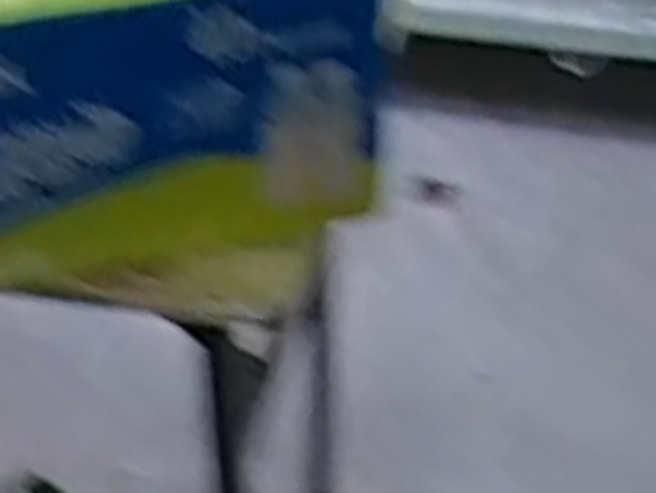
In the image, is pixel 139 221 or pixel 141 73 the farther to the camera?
pixel 139 221

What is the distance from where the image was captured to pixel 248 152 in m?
0.929

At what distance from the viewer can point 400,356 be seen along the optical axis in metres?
1.860

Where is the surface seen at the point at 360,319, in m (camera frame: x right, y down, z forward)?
(0.048, 0.110, 1.889)

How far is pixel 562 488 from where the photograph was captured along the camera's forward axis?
172.6cm

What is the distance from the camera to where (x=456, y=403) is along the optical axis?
1815 millimetres

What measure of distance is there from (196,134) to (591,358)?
1173 mm

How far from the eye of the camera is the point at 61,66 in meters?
0.857

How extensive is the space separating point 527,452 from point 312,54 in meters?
1.007

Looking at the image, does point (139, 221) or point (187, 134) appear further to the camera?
point (139, 221)

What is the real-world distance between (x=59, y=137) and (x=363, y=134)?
22.3 centimetres

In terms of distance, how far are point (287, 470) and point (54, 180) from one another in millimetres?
860

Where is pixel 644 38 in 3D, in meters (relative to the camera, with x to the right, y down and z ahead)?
(0.614, -0.403, 2.441)

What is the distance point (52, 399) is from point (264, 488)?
22.31 inches

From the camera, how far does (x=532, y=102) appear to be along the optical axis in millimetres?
2555

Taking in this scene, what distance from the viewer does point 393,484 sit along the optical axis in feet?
5.629

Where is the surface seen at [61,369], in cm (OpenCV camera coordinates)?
(-42.8, 19.8, 203.1)

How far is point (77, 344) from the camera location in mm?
1984

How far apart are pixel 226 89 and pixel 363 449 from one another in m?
0.930

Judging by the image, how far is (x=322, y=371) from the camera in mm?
1714
